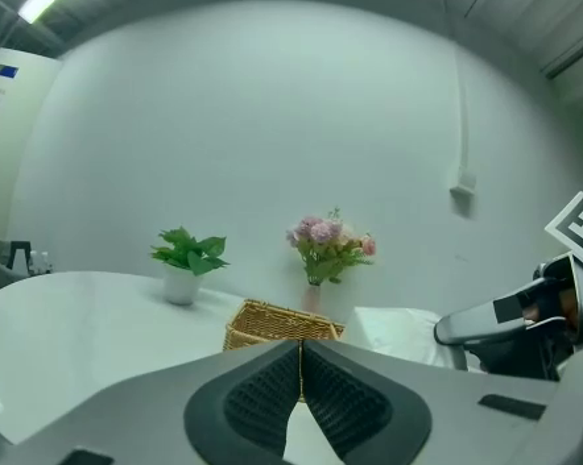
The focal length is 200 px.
As for the surface at column 458, row 318 and the container @ column 281, row 326, the farther away is the container @ column 281, row 326.
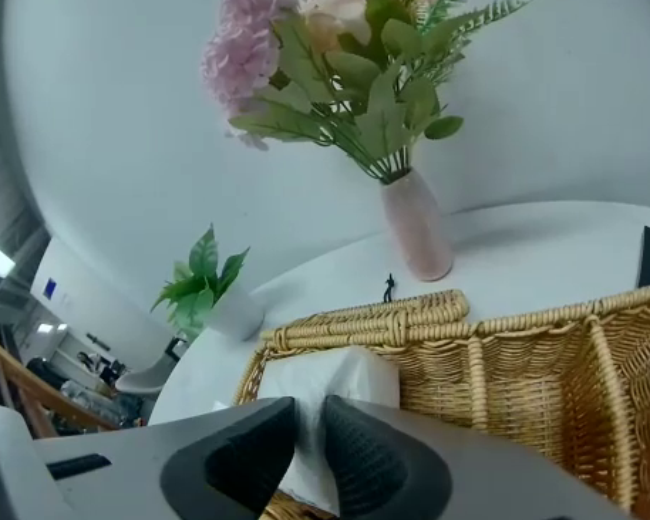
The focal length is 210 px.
As for the tissue @ column 342, row 378 and the surface at column 246, row 330, the farther away is the surface at column 246, row 330.
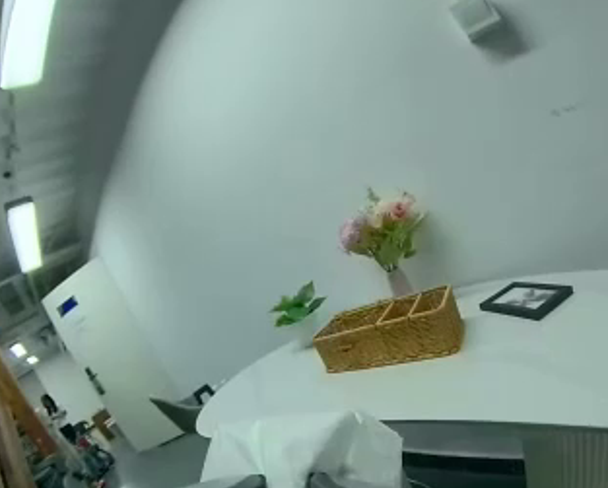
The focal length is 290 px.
As for the surface at column 100, row 238 and the small basket @ column 389, row 331, the farther away is the surface at column 100, row 238.
